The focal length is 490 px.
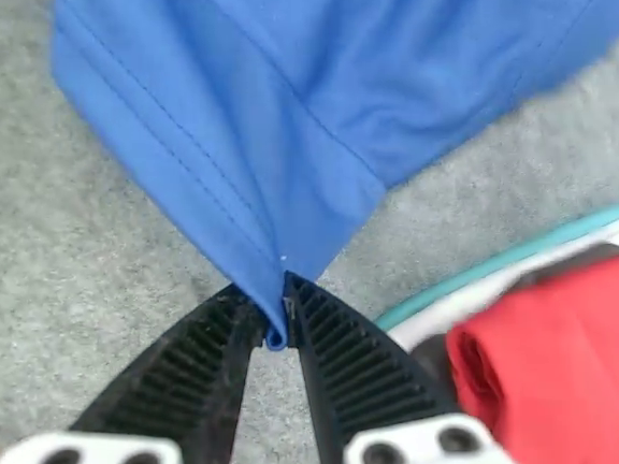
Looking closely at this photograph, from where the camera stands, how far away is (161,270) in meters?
0.20

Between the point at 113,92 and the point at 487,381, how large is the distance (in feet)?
0.47

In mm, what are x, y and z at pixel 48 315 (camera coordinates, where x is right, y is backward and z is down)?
(-106, -201, 34)

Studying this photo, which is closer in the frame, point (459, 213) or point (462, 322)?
point (462, 322)

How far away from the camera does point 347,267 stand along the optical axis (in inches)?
8.43

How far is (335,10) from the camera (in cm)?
16.9

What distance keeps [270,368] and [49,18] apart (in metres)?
0.17

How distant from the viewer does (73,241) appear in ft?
0.63

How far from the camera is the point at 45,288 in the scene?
0.20 metres

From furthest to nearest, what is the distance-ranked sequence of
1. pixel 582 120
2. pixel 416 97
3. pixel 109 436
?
pixel 582 120 → pixel 416 97 → pixel 109 436

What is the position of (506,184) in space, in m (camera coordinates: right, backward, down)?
(0.085, -0.212, -0.021)

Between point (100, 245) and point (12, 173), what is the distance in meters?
0.04

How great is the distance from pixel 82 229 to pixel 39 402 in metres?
0.08

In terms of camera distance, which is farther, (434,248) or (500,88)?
(434,248)

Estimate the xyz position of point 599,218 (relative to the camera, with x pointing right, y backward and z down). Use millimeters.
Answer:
(130, -221, -6)

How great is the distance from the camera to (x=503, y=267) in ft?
0.71

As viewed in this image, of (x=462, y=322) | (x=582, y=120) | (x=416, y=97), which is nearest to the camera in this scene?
(x=462, y=322)

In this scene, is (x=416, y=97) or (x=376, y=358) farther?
(x=416, y=97)

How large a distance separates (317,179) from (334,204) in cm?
1.2

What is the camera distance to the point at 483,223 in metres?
0.22

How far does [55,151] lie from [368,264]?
13.2cm

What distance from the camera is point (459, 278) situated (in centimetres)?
22.1

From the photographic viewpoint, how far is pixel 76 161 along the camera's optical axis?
0.18 metres
